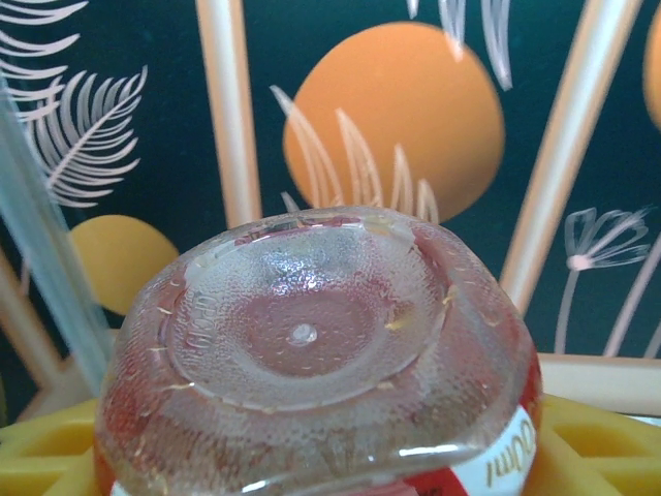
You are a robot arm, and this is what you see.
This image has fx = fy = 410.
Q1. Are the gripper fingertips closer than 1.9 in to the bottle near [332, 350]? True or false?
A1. True

